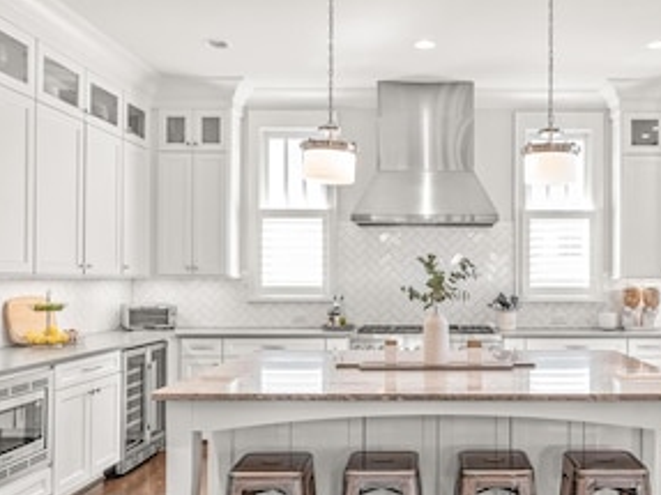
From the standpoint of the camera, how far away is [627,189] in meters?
6.33

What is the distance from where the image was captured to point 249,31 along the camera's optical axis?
5.39m

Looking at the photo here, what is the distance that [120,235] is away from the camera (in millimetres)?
6217

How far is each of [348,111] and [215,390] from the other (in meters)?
4.29

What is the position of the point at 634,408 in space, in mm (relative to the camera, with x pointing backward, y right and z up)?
(-2852, 1167, -619)

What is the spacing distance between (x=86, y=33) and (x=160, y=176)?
1603 millimetres

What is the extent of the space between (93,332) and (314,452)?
329cm

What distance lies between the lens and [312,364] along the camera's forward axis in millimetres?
3811

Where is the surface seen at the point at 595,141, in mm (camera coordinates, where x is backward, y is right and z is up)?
(-6543, 2285, 914)

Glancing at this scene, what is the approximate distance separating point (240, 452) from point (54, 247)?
226cm

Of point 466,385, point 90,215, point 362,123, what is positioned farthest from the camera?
point 362,123

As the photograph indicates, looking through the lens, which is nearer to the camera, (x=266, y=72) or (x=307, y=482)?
(x=307, y=482)

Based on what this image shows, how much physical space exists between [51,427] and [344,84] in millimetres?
3588

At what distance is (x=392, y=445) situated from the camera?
3444 millimetres

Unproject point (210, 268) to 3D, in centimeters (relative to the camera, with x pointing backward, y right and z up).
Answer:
(-673, -97, -18)

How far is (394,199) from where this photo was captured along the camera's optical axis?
251 inches

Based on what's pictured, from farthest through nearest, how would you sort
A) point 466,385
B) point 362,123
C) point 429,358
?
point 362,123 > point 429,358 > point 466,385

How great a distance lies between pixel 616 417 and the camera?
2856mm

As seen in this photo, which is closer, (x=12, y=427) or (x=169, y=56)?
(x=12, y=427)

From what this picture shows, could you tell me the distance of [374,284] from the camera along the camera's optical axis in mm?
6784

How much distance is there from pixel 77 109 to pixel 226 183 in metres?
1.51

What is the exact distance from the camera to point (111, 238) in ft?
19.8
